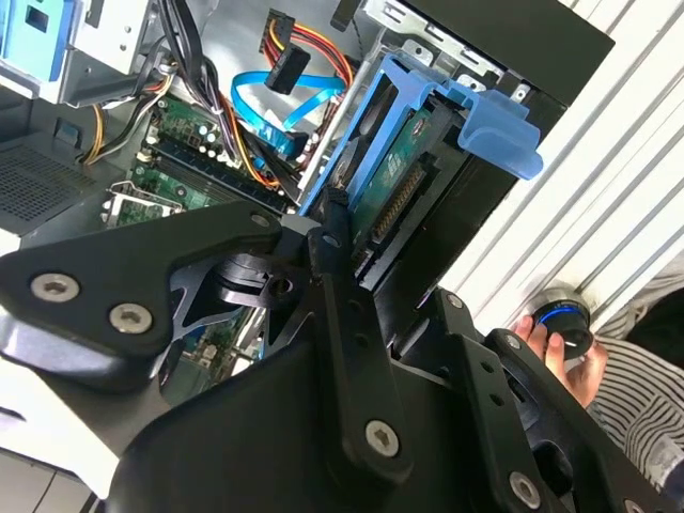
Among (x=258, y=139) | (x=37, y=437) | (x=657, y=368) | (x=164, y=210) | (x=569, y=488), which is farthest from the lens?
(x=657, y=368)

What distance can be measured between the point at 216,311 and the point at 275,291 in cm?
1.6

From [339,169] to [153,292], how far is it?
125mm

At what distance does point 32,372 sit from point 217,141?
36.0cm

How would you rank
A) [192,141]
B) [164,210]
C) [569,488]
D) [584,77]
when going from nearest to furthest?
[569,488]
[584,77]
[192,141]
[164,210]

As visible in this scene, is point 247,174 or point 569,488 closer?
point 569,488

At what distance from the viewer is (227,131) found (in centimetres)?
33.8

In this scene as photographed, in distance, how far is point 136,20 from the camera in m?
0.222

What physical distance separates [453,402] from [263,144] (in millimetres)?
302

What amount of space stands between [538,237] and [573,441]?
1.291 feet

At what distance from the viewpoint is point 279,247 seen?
0.388 ft

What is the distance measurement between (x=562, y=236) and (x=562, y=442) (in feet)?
1.317

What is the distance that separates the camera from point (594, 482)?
82mm

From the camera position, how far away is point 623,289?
468 millimetres

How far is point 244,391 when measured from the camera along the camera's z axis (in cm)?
6.8

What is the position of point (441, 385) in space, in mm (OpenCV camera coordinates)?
(22, 28, 91)

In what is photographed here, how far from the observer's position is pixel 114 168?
421mm

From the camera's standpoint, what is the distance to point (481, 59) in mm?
216

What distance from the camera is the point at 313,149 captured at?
1.104 ft

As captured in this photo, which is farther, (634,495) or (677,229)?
(677,229)

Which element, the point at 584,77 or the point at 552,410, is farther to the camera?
the point at 584,77

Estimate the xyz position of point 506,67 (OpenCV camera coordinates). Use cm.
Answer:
(8.5, -9.6, 21.6)

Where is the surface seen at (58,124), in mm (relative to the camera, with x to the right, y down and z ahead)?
(-272, -126, 405)
